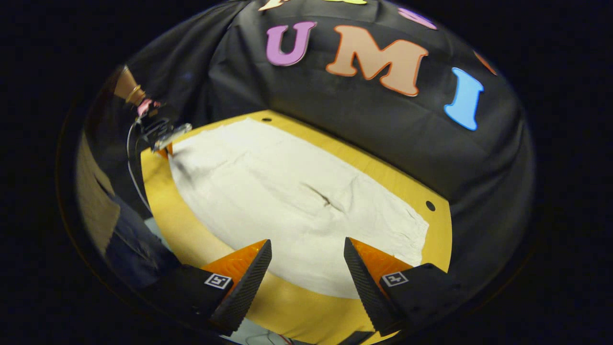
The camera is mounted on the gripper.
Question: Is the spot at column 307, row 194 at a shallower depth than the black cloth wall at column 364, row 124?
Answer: Yes

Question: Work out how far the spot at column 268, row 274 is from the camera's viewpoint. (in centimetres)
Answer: Close to 20.8 cm.

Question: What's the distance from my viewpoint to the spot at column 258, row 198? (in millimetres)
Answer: That's 330 mm.

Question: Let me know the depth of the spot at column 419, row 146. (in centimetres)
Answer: Maybe 44.7 cm.

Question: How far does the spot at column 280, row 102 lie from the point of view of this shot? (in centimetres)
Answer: Looks like 64.2 cm.

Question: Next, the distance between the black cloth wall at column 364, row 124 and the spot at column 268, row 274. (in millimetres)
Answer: 591 mm

